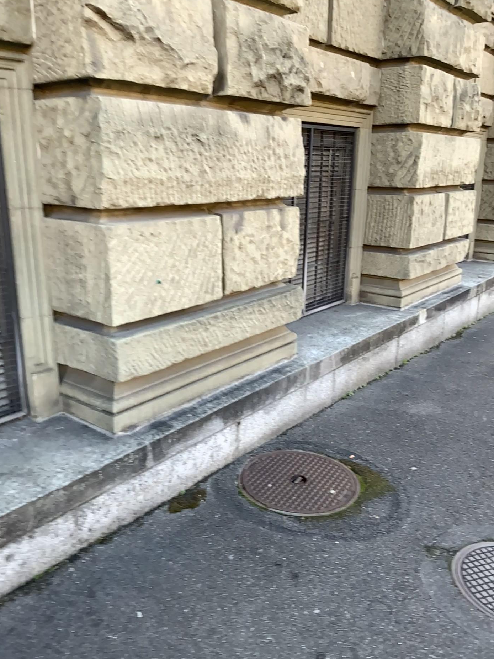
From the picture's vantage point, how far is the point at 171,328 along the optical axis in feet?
9.31

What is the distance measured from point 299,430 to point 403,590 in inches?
57.4

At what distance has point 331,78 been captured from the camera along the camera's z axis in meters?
4.24

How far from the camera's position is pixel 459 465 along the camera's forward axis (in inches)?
127

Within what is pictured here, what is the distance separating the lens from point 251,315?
334 centimetres

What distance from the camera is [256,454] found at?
3.32 metres

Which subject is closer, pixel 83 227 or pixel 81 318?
pixel 83 227

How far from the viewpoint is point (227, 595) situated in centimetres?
220

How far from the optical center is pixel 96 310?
2515mm

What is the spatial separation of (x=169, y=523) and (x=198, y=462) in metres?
0.48

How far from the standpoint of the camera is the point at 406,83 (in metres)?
4.73

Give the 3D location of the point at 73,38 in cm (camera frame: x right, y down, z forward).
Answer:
(-68, -113, 220)

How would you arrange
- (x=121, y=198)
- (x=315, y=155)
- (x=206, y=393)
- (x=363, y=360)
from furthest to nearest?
1. (x=315, y=155)
2. (x=363, y=360)
3. (x=206, y=393)
4. (x=121, y=198)

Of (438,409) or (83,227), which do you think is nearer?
(83,227)

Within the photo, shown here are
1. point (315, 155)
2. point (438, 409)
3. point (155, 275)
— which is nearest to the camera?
point (155, 275)

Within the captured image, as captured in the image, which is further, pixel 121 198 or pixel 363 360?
pixel 363 360

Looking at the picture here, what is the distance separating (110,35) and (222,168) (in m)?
0.84

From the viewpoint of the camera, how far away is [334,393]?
4.09 metres

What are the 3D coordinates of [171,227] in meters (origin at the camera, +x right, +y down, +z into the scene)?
(-0.36, -0.49, 2.71)

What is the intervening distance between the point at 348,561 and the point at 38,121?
2270 mm

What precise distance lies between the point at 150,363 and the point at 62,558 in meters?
0.94

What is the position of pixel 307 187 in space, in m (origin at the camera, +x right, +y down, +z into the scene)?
(0.52, -1.21, 4.82)

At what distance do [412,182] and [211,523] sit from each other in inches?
141
